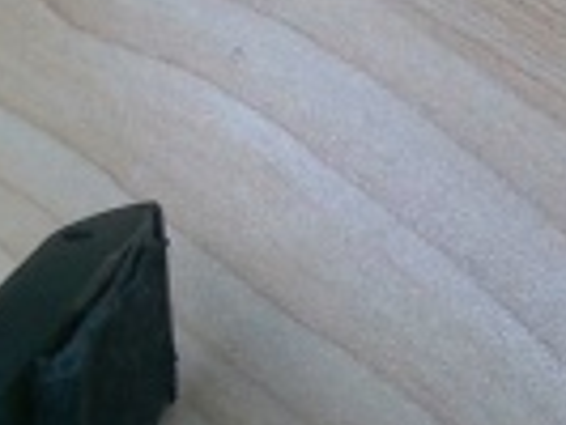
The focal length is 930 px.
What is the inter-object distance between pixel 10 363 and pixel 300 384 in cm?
4.6

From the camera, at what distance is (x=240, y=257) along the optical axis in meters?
0.114

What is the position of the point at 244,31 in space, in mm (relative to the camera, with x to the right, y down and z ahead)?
(-5, -25, 131)

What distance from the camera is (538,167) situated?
115 millimetres

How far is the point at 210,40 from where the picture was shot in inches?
5.14

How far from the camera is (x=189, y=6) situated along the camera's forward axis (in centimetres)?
13.4

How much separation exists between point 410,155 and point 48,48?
53 millimetres

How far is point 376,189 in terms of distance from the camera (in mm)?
116

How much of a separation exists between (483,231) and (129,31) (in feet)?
0.189

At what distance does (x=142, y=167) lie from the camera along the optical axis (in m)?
0.122

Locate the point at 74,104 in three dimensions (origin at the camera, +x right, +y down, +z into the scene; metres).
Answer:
(-0.027, -0.015, 0.128)

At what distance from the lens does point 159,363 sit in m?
0.092

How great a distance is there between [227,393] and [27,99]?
5.1 cm

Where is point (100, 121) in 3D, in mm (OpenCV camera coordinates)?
(-24, -12, 126)

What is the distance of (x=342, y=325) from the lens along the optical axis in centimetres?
10.8

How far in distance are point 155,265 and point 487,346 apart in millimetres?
41

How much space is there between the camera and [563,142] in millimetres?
117

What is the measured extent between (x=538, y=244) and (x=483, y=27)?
0.113ft
